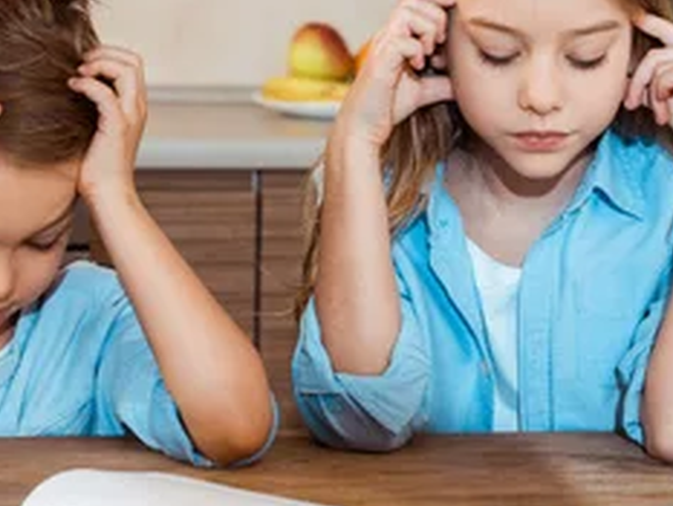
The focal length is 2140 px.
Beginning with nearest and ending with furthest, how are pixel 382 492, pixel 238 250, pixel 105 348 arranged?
pixel 382 492, pixel 105 348, pixel 238 250

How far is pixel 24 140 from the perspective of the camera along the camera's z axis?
1.49 metres

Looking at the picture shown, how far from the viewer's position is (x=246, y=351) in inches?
60.7

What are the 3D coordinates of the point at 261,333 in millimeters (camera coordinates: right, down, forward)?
(-95, 103, 2721)

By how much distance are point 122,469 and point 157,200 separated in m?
1.22

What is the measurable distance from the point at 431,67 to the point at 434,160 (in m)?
0.08

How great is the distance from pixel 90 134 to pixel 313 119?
1376mm

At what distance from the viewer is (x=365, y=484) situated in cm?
145

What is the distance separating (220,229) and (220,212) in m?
0.02

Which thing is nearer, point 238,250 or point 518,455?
point 518,455

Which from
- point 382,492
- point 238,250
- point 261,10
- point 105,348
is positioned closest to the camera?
point 382,492

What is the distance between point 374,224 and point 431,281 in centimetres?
17

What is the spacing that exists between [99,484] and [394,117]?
45cm

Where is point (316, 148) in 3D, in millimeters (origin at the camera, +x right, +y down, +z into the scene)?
(-26, -133, 2725)

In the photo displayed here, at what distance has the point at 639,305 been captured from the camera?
5.79ft

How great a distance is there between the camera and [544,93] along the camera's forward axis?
5.15ft

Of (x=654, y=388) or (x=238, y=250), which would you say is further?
(x=238, y=250)

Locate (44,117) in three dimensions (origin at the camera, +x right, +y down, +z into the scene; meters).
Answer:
(-0.21, -0.10, 1.50)

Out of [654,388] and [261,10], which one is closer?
[654,388]

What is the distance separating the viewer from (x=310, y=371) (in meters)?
1.61

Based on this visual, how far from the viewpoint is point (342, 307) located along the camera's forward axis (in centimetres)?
162

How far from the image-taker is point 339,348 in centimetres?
161

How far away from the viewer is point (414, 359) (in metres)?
1.60
